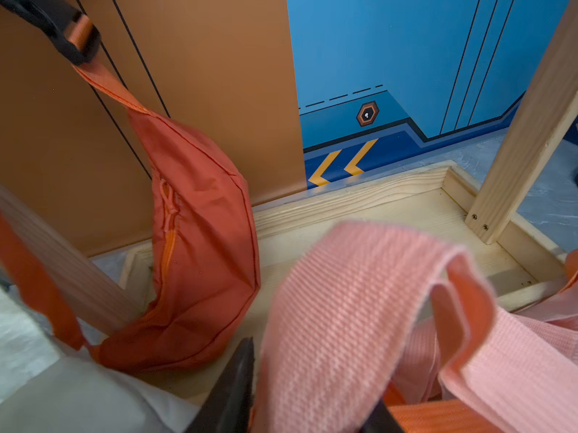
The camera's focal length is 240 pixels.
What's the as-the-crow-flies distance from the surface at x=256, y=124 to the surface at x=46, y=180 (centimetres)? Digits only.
33
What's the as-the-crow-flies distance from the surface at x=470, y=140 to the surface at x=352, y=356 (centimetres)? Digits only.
66
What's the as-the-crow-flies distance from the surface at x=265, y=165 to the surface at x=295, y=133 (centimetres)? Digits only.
8
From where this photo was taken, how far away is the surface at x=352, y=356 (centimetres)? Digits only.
7
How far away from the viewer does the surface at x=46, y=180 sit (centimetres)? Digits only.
38
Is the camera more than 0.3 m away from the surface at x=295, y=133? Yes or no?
yes
